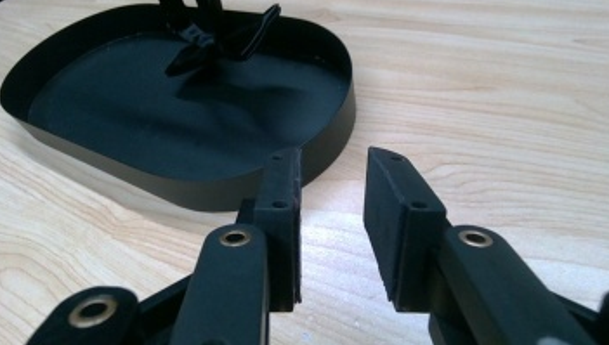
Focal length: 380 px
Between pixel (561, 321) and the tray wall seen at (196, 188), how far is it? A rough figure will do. 170mm
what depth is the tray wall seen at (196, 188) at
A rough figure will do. 195mm
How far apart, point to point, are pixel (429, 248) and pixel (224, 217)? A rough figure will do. 152mm
